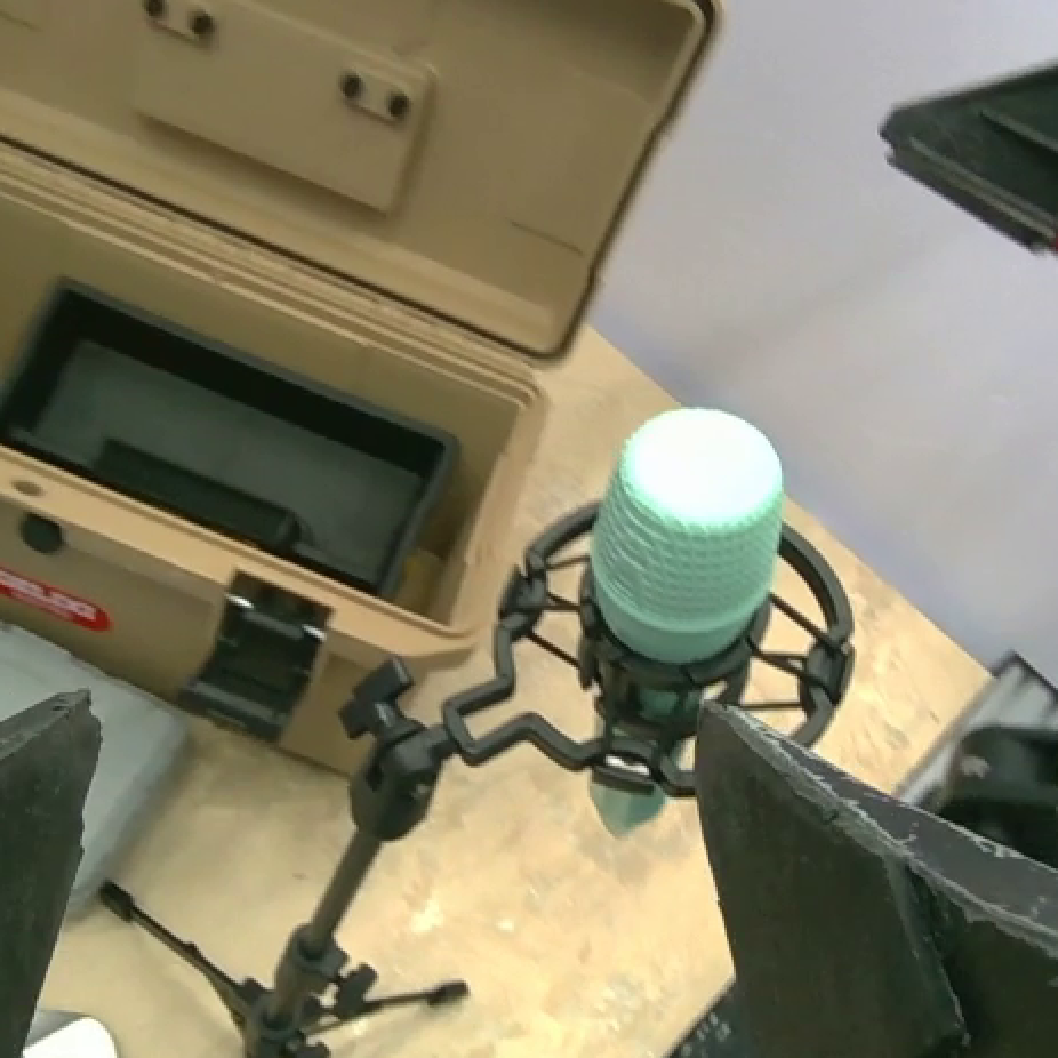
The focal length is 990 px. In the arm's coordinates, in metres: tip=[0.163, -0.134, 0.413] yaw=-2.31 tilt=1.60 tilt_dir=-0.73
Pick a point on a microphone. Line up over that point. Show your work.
Microphone: at (686, 531)
Spot straight below the gripper: below the image
Error right in the image ≈ 0.065 m
Error up in the image ≈ 0.069 m
Image right, in the arm's axes = (cos(yaw), sin(yaw)) = (cos(-2.31), sin(-2.31)) = (-0.674, -0.739)
Image up, in the arm's axes = (-sin(yaw), cos(yaw)) = (0.739, -0.674)
Move = error right × image right + error up × image up = 0.065 × (-0.674, -0.739) + 0.069 × (0.739, -0.674) = (0.007, -0.095) m
Target = tip + move = (0.163, -0.134) + (0.007, -0.095) = (0.170, -0.229) m
Distance to move = √(0.007² + (-0.095)²) = 0.095 m
Lined up to begin with (within 0.02 m)? 0.095 ≥ 0.02, so no
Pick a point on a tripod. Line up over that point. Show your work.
Tripod: at (282, 1015)
Spot straight below the gripper: below the image
Error right in the image ≈ 0.026 m
Error up in the image ≈ 0.060 m
Image right, in the arm's axes = (cos(yaw), sin(yaw)) = (cos(-2.31), sin(-2.31)) = (-0.674, -0.739)
Image up, in the arm's axes = (-sin(yaw), cos(yaw)) = (0.739, -0.674)
Move = error right × image right + error up × image up = 0.026 × (-0.674, -0.739) + 0.060 × (0.739, -0.674) = (0.027, -0.060) m
Target = tip + move = (0.163, -0.134) + (0.027, -0.060) = (0.190, -0.194) m
Distance to move = √(0.027² + (-0.060)²) = 0.066 m
Lined up to begin with (within 0.02 m)? 0.066 ≥ 0.02, so no
